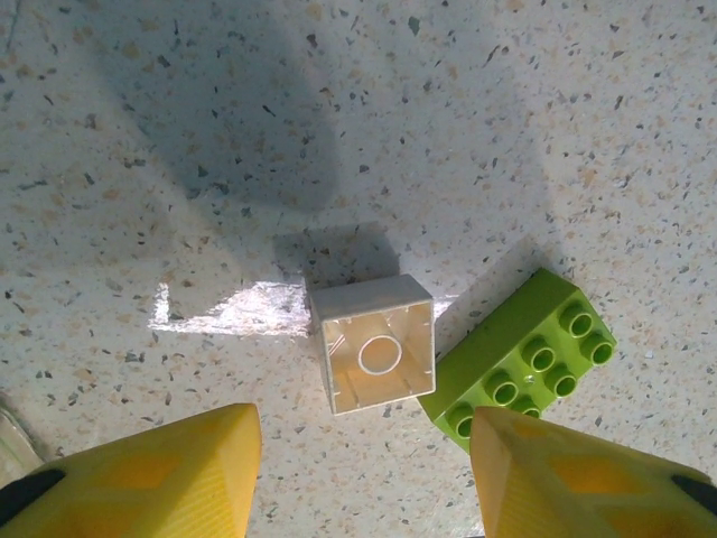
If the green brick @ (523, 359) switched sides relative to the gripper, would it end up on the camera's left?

yes

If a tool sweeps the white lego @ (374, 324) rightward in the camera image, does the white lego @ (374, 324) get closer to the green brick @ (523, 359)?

yes

